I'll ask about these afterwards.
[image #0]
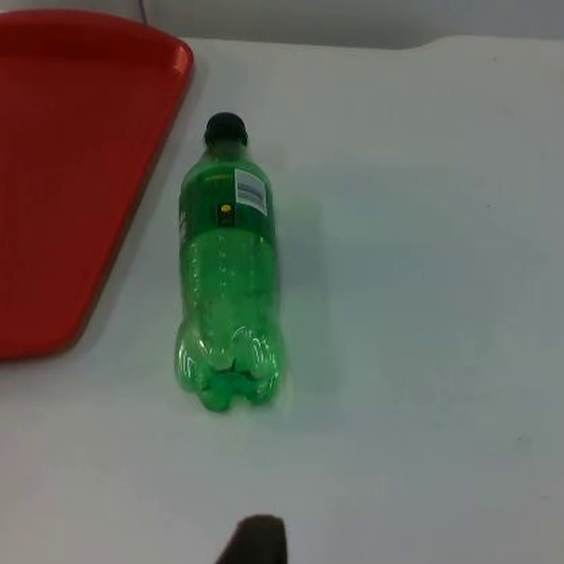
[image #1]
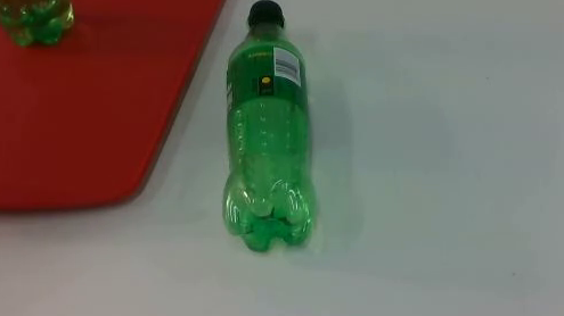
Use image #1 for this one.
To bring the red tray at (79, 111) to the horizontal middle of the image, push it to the right.
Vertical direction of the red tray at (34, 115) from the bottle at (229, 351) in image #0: up
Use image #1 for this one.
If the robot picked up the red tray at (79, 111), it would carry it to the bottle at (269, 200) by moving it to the right in the frame.
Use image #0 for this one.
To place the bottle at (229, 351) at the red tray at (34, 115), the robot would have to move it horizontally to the left in the image.
